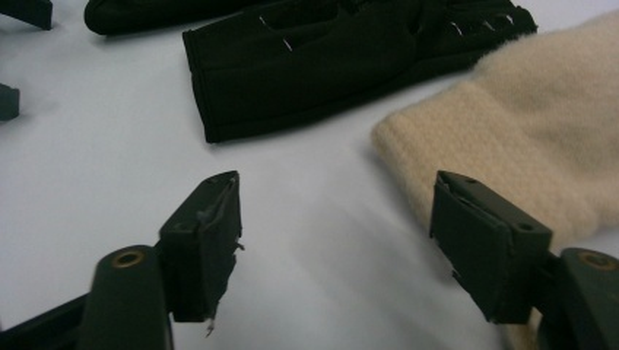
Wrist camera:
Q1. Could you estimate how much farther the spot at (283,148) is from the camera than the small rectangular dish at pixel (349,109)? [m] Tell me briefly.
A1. The camera can't see the small rectangular dish from here.

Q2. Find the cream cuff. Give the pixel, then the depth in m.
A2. (511,146), 0.123 metres

